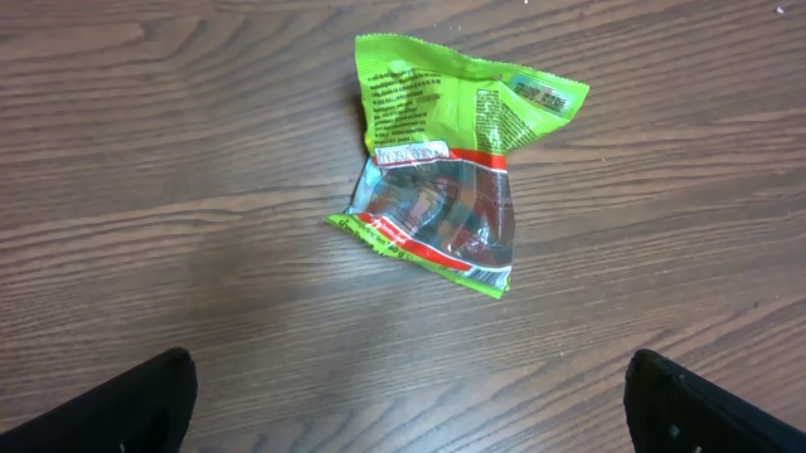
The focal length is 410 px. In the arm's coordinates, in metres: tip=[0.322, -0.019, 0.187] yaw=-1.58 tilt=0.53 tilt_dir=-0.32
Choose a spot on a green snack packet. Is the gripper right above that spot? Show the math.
Green snack packet: pixel (457, 107)
Going straight down, the gripper lands at: (353, 289)
Error right in the image ≈ 0.057 m
Error up in the image ≈ 0.114 m
Image right, in the arm's axes = (cos(yaw), sin(yaw)) = (cos(-1.58), sin(-1.58)) = (-0.009, -1.000)
Image up, in the arm's axes = (-sin(yaw), cos(yaw)) = (1.000, -0.009)
Move = error right × image right + error up × image up = 0.057 × (-0.009, -1.000) + 0.114 × (1.000, -0.009) = (0.113, -0.058) m
Target = tip + move = (0.322, -0.019) + (0.113, -0.058) = (0.435, -0.077) m
Length of the move = √(0.113² + (-0.058)²) = 0.127 m
Lined up (within 0.02 m)? 0.127 ≥ 0.02, so no
